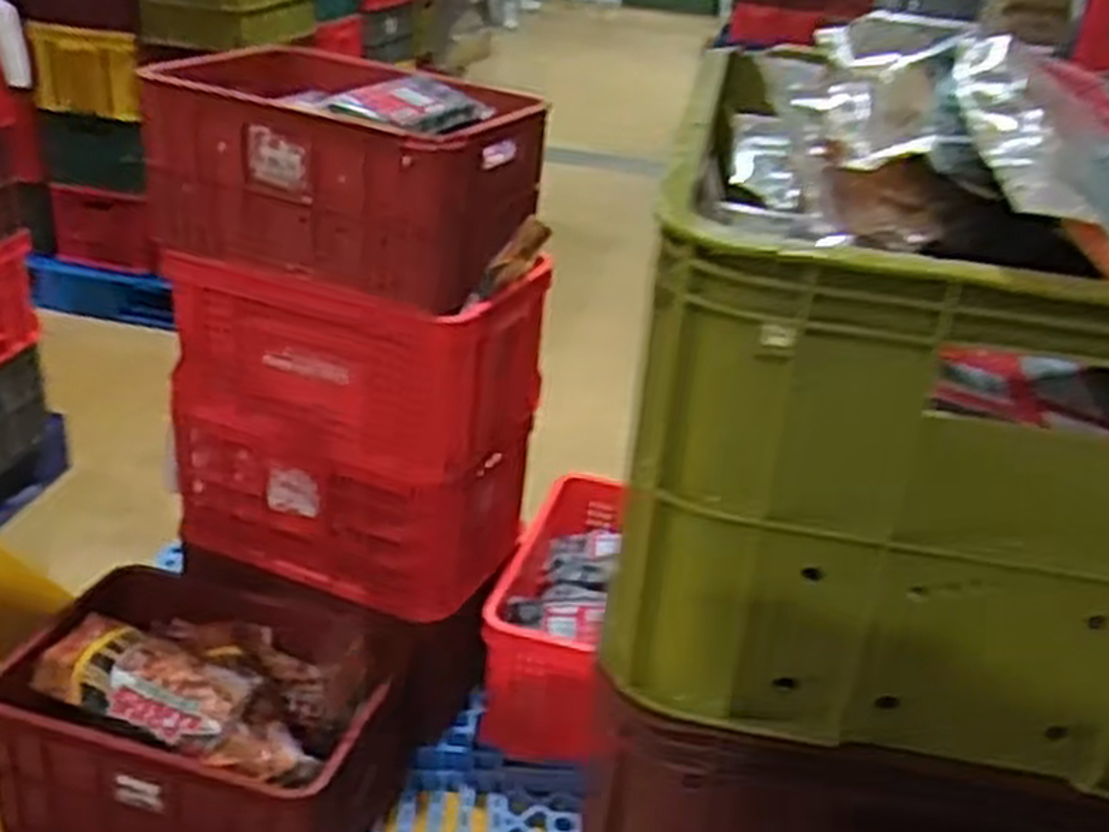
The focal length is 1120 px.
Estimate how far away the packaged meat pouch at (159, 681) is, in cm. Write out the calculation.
Edge pixels: (52, 644), (238, 720)
Real size ≈ 27.3 cm
Apparent size = √((238 − 52)² + (720 − 644)²) = 201 px
Distance = focal length × real size / apparent size = 1120 × 27.3 / 201 = 152.1 cm
